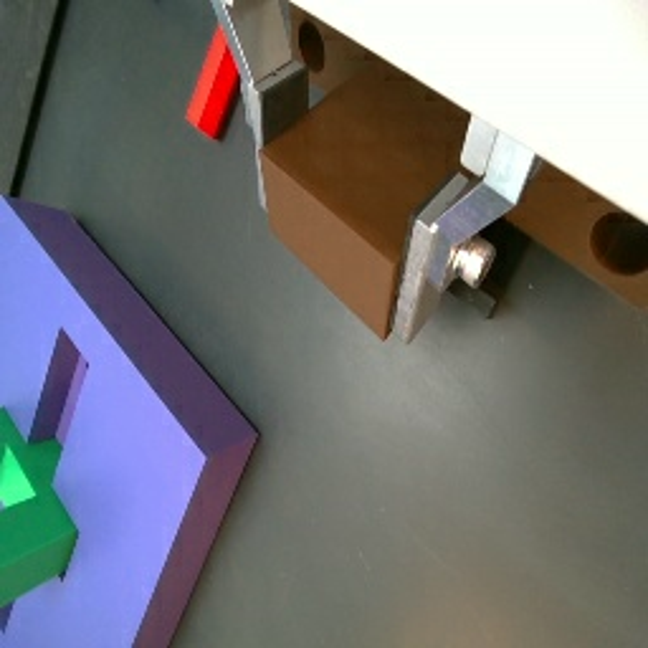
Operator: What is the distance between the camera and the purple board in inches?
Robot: About 8.8 inches.
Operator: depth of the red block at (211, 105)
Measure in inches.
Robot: About 9.9 inches.
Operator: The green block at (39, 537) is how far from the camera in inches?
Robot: About 9.4 inches.
